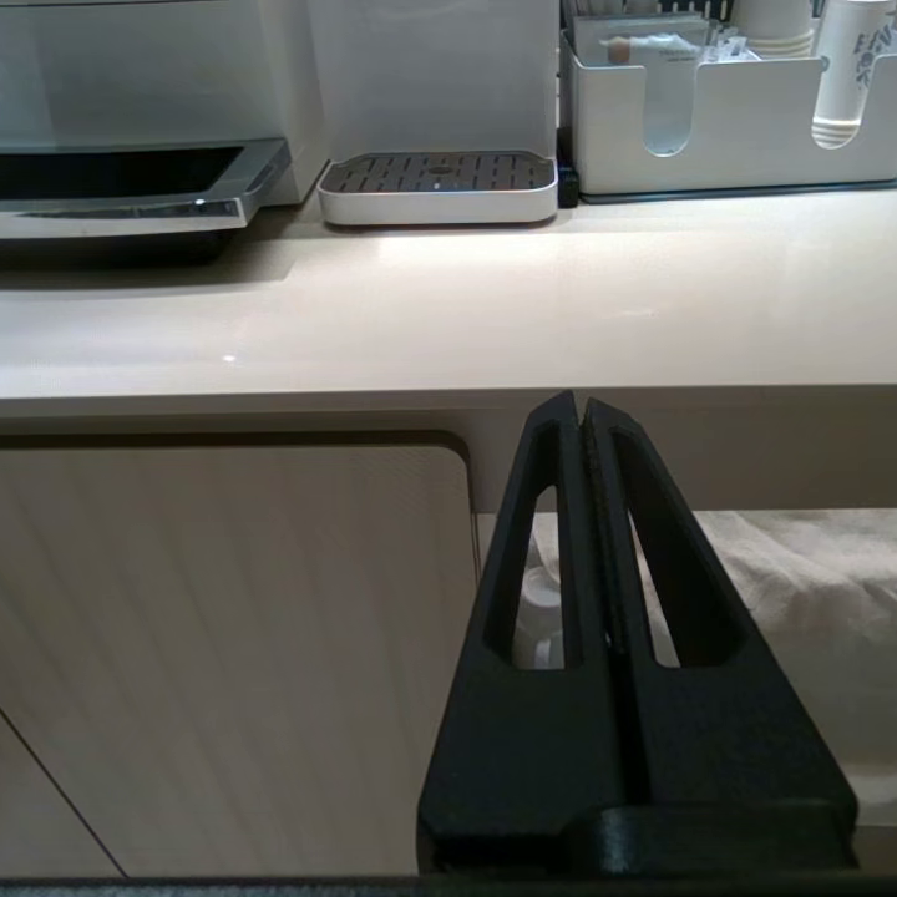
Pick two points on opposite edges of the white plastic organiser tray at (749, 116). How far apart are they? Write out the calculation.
Real size ≈ 9.7 cm
Edges: (748, 61), (751, 186)
Size in the image = √((751 − 748)² + (186 − 61)²) = 125 px
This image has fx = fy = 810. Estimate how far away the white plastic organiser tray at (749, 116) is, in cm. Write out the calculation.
Distance from the camera = focal length × real size / size in the image = 810 × 9.7 / 125 = 62.9 cm
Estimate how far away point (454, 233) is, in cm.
62.9
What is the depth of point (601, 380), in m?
0.464
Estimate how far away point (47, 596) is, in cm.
57.1
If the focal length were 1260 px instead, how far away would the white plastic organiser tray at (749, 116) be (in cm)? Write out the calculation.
Distance from the camera = focal length × real size / size in the image = 1260 × 9.7 / 125 = 97.8 cm
